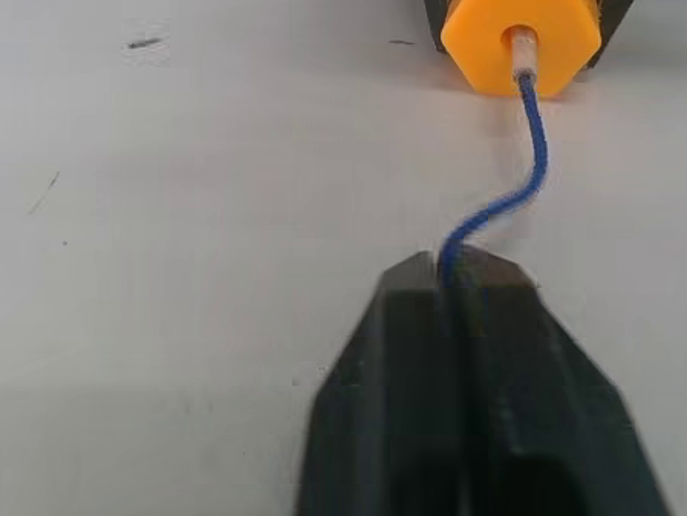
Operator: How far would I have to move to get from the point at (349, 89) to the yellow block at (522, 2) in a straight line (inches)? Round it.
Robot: About 2 in, straight-line.
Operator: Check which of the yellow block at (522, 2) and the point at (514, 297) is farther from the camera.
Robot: Looks like the yellow block at (522, 2).
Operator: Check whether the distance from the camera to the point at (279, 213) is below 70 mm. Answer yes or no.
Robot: no
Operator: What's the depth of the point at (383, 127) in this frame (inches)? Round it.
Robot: I'd say 5 in.
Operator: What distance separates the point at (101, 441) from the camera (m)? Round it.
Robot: About 0.10 m.
